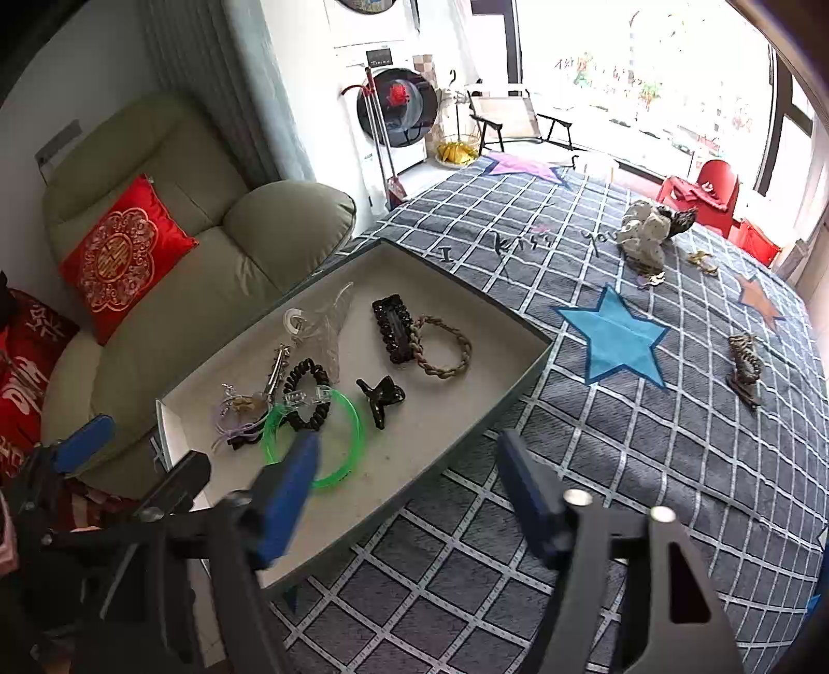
The black beaded barrette at (392, 317) has a width of 2.8 cm.
Relative to the camera, the shallow white tray at (439, 412) sits at a depth of 23.1 cm.
Between the grey checked cloth at (444, 588) and the black beaded barrette at (392, 317), the nearer to the camera turns out to be the grey checked cloth.
The actual distance between the shallow white tray at (439, 412) and the grey checked cloth at (444, 588) is close to 12.6 cm.
